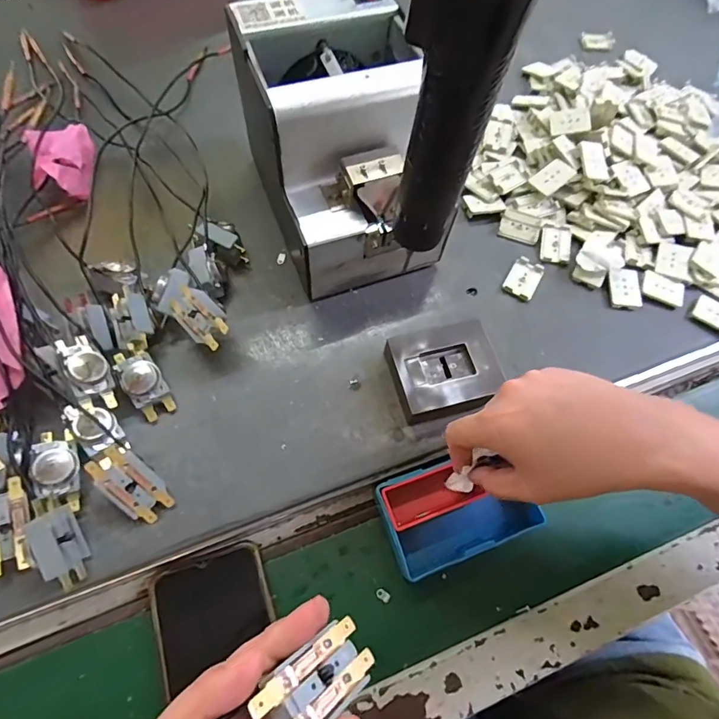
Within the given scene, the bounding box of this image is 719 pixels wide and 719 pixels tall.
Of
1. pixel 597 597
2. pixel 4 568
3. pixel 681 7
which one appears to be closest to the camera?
pixel 4 568

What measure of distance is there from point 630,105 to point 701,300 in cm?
22.7

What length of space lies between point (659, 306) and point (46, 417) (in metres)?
0.51

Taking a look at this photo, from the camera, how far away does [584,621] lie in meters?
0.34

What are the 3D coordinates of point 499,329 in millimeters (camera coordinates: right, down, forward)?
(123, -27, 398)

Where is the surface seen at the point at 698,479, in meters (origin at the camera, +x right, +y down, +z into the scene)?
(0.170, 0.060, 0.230)

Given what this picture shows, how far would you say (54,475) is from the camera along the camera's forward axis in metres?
0.31

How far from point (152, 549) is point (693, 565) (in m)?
0.41

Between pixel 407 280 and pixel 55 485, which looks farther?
pixel 407 280

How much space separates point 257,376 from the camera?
0.37 m

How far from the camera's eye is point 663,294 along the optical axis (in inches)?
16.19

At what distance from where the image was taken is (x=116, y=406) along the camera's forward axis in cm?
33.7

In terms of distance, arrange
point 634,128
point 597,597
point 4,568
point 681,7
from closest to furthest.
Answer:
point 4,568 → point 597,597 → point 634,128 → point 681,7

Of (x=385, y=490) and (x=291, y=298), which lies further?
(x=291, y=298)

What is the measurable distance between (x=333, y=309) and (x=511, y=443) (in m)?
0.20

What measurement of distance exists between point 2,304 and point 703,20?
32.92 inches

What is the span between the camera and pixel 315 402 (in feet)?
1.20

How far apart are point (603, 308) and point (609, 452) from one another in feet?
0.70

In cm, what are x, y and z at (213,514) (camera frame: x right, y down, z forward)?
(-10.4, 11.0, 32.7)

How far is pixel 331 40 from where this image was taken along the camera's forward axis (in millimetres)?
339

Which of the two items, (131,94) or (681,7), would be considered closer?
(131,94)

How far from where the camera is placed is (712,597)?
662 millimetres

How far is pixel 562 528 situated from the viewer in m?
0.38
